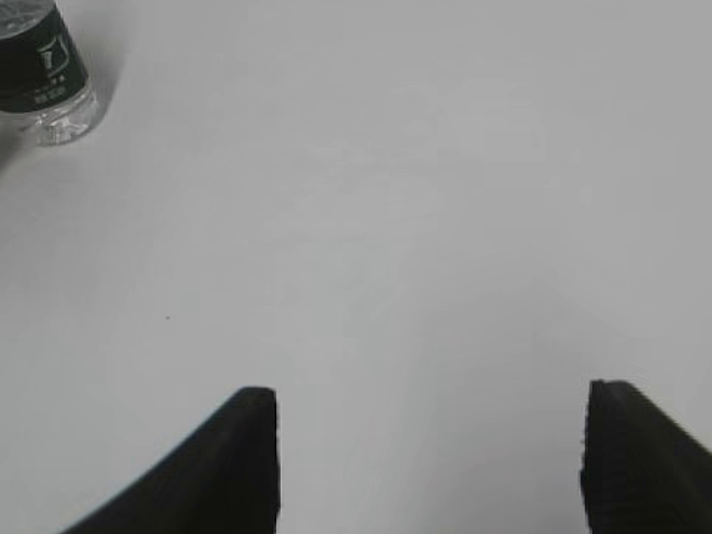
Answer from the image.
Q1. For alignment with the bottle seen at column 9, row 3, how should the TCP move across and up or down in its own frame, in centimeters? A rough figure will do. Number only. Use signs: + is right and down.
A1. -23, -5

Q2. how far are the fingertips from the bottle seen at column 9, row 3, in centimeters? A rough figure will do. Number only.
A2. 42

